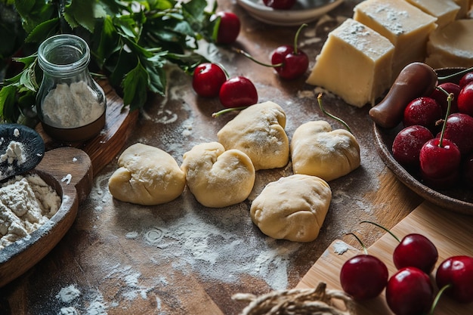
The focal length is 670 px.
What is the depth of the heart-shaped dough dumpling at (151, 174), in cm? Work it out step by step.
Edge pixels: (108, 181), (185, 181)
True size ≈ 5.2 cm
Size in the image = 185 - 108 = 77 px
Depth = focal length * true size / size in the image = 670 * 5.2 / 77 = 45.2 cm
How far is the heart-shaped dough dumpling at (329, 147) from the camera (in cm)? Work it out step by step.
Edge pixels: (290, 151), (360, 151)
True size ≈ 4.8 cm
Size in the image = 360 - 290 = 70 px
Depth = focal length * true size / size in the image = 670 * 4.8 / 70 = 45.9 cm
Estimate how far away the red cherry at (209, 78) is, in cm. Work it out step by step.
Edge pixels: (209, 62), (209, 98)
True size ≈ 2.8 cm
Size in the image = 98 - 62 = 36 px
Depth = focal length * true size / size in the image = 670 * 2.8 / 36 = 52.1 cm
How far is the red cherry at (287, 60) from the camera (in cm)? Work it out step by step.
Edge pixels: (270, 62), (309, 62)
True size ≈ 3.1 cm
Size in the image = 309 - 270 = 39 px
Depth = focal length * true size / size in the image = 670 * 3.1 / 39 = 53.3 cm
